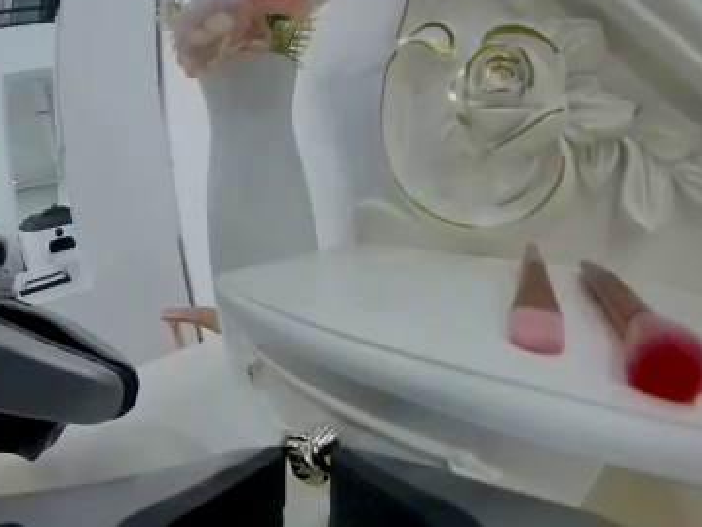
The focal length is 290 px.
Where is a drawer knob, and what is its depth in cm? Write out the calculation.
Pixel: (312, 453)
Opposite edges: (308, 434), (319, 484)
Apparent size = √((319 - 308)² + (484 - 434)²) = 51 px
Real size ≈ 1.6 cm
Depth = focal length · real size / apparent size = 290 · 1.6 / 51 = 9.1 cm
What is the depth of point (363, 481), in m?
0.06
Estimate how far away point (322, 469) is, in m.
0.08
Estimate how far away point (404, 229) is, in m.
0.20
